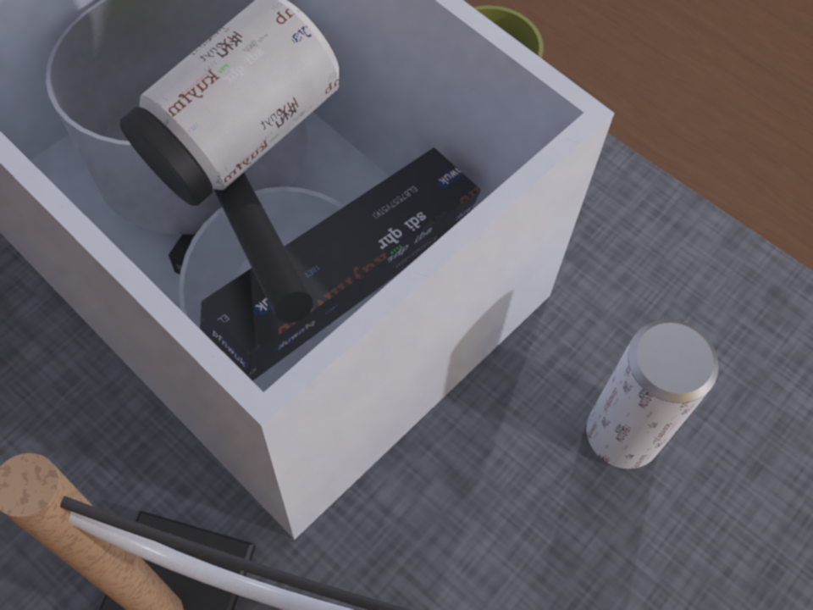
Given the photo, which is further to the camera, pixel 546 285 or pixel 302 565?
pixel 546 285

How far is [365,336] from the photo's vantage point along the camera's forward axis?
1.578 ft

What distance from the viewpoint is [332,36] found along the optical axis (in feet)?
2.291

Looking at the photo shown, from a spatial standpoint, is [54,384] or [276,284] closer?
[276,284]

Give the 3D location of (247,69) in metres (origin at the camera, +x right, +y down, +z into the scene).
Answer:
(-0.090, -0.133, 0.554)

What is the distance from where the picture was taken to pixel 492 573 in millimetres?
645

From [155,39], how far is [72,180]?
0.127m

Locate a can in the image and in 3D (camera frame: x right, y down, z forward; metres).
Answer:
(651, 393), at (0.141, 0.051, 0.566)

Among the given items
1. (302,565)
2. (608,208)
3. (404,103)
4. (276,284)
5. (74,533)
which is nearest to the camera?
(74,533)

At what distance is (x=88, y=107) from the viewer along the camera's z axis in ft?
2.412

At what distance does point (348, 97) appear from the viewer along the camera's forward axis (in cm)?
74.2

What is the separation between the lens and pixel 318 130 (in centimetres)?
79.9

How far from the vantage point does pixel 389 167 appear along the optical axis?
770mm

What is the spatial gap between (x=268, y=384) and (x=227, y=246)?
102 mm

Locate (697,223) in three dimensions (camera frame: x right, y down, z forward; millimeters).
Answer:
(229, -64, 774)

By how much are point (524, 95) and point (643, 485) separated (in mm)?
283

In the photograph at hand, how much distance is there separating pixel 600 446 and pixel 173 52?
445 millimetres

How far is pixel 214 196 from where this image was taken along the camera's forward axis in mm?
679
